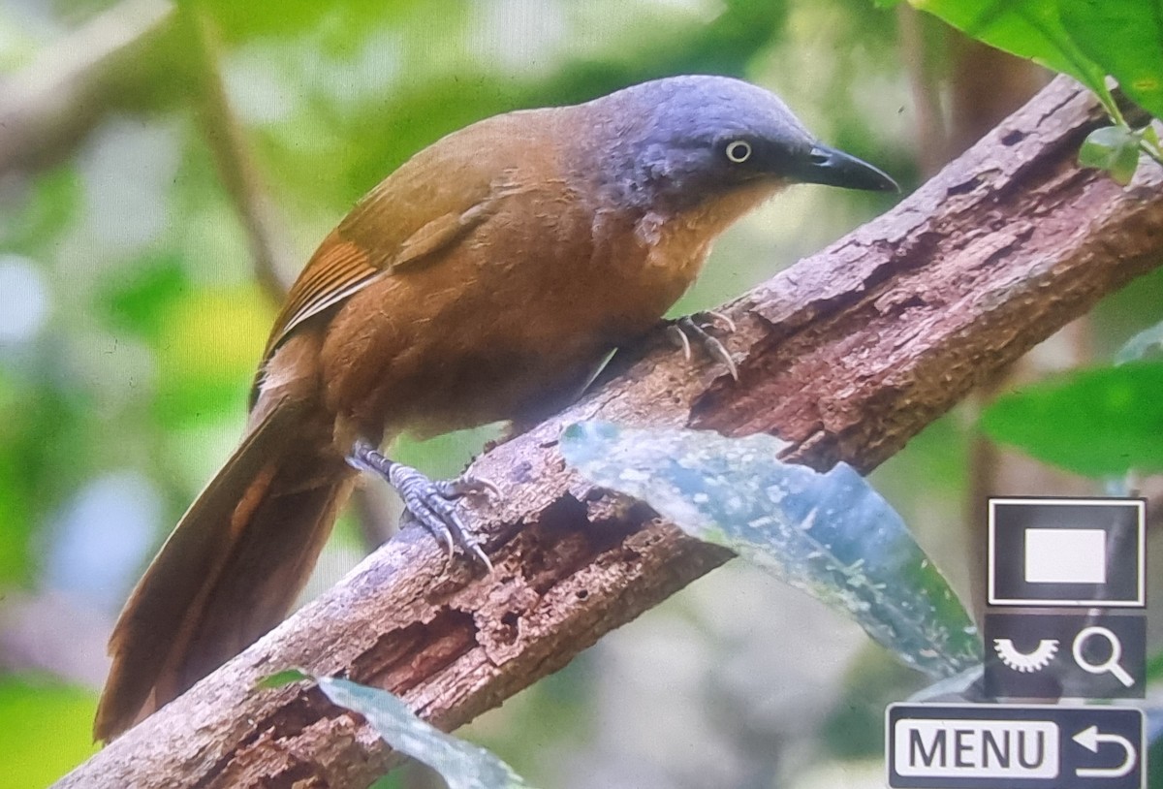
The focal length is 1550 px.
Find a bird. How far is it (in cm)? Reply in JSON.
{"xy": [454, 336], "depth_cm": 34.7}
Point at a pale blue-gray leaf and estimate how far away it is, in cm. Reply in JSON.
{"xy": [791, 529], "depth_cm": 33.3}
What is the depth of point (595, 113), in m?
0.355
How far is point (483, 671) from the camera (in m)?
0.337
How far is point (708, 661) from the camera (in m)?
0.354
